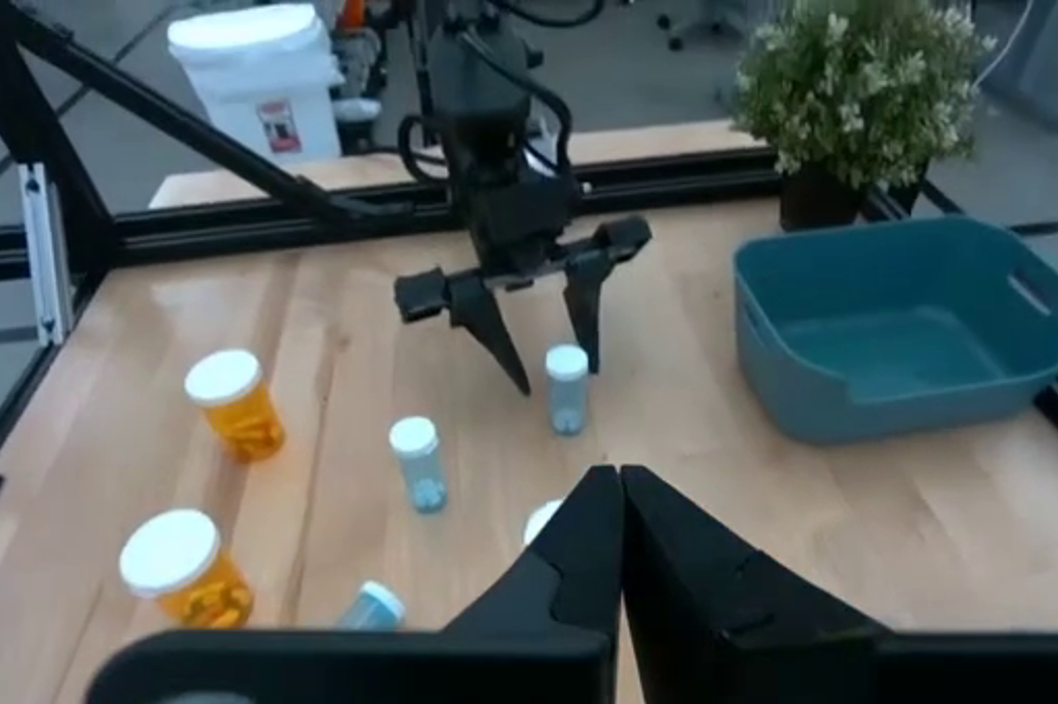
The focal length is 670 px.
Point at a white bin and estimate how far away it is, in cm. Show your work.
Pixel: (253, 54)
Edges: (200, 97), (339, 75)
Size in the image = sqrt((339 - 200)^2 + (97 - 75)^2) = 141 px
Real size: about 42.3 cm
Distance = focal length * real size / size in the image = 670 * 42.3 / 141 = 201.0 cm
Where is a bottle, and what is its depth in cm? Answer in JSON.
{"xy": [415, 444], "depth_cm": 37.7}
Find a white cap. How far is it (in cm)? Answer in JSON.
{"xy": [170, 547], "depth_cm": 32.6}
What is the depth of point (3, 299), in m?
0.64
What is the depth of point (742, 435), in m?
0.45
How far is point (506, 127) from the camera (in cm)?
40.4
